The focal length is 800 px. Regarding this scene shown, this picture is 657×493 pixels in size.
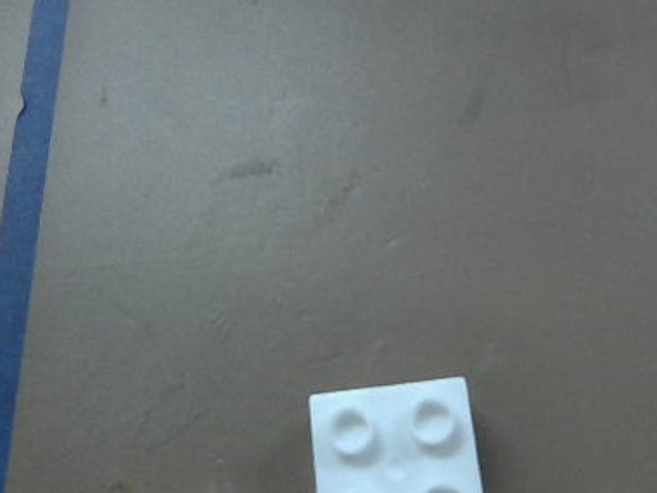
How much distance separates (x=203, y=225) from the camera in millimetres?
197

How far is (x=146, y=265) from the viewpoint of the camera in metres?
0.195

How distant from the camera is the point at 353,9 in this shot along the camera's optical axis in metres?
0.212

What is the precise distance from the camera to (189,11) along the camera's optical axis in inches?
8.58

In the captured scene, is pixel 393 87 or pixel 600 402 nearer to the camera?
pixel 600 402

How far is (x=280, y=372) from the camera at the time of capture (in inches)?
7.20

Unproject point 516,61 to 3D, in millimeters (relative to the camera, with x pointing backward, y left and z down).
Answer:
(-202, -48, -47)

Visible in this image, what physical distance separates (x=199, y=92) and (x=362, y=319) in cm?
7.4

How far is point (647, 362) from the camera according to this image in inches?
6.84

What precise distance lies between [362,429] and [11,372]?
0.087m

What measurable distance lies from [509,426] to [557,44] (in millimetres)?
97

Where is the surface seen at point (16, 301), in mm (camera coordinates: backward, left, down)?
(-196, 74, 13)

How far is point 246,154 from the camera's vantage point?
20.2 cm

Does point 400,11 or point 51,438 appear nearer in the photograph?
point 51,438

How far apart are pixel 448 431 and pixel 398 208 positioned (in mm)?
60

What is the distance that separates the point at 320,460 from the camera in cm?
15.6

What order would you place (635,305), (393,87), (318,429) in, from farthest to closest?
(393,87)
(635,305)
(318,429)

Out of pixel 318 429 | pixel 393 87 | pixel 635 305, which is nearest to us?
pixel 318 429

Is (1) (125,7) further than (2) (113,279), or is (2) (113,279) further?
(1) (125,7)

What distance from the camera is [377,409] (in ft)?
0.519

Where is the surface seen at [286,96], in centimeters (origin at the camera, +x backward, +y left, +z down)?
(-20.6, 1.1, -3.9)

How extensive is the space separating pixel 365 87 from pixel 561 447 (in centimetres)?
9.9

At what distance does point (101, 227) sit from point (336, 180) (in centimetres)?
5.9
